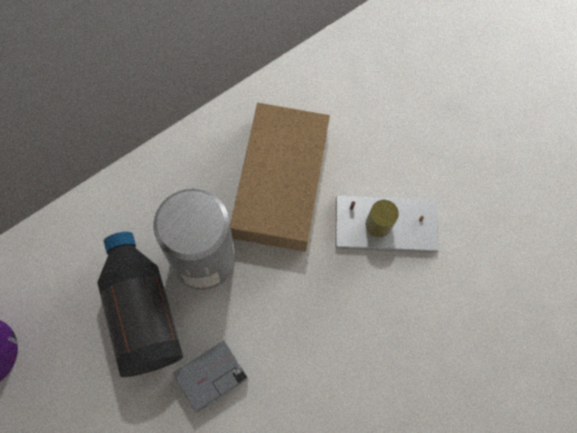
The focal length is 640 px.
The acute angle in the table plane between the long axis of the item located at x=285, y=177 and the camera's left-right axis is 80°.
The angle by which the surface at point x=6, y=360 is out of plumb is 1°.
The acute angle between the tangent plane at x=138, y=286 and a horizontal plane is 20°.
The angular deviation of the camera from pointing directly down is 19°.
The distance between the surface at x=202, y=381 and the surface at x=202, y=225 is 159 millimeters.
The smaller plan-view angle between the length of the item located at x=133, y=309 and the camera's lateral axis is 71°.
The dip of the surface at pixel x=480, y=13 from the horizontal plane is 0°.
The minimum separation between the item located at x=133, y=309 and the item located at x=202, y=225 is 11 millimeters.
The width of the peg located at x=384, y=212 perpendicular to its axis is 29 millimeters.
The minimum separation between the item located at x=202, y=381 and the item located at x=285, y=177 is 108 millimeters.
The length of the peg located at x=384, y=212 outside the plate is 37 millimeters.
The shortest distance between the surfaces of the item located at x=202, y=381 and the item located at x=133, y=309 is 7 millimeters.
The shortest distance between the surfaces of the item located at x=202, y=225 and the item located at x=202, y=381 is 57 millimeters.
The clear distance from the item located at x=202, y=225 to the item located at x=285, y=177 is 3 millimeters.
